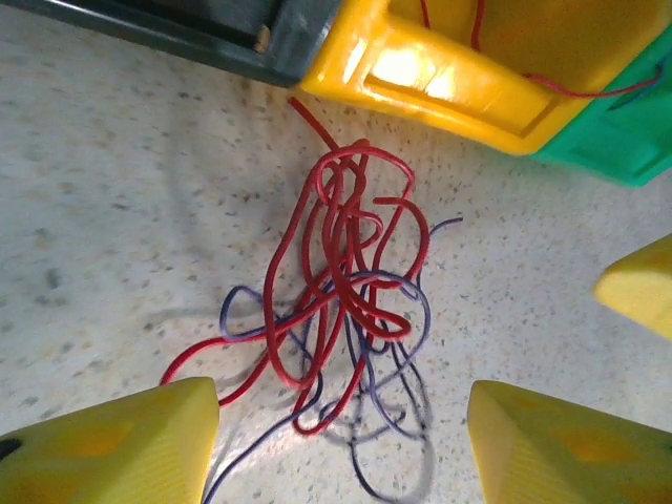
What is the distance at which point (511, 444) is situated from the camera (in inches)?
2.82

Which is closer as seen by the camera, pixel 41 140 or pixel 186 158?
pixel 41 140

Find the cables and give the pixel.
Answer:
[347, 284]

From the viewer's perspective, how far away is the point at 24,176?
107 mm

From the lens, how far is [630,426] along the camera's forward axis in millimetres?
68

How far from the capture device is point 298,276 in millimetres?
155

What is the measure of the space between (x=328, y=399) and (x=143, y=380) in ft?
0.235

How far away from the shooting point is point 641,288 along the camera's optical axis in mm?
123

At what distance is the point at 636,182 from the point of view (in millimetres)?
235

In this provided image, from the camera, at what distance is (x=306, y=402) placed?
0.159 m

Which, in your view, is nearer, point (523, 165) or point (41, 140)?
point (41, 140)

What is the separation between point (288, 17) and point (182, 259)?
0.254ft

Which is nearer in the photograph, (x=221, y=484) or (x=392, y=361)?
(x=221, y=484)

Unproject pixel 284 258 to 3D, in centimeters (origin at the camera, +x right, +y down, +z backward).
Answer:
(-1.9, 0.3, -15.1)

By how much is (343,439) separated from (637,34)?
0.191 metres

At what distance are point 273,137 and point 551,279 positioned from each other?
20.3 cm

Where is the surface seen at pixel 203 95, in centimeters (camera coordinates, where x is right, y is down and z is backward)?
(-4.3, -5.1, -13.2)

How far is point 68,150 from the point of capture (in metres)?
0.112
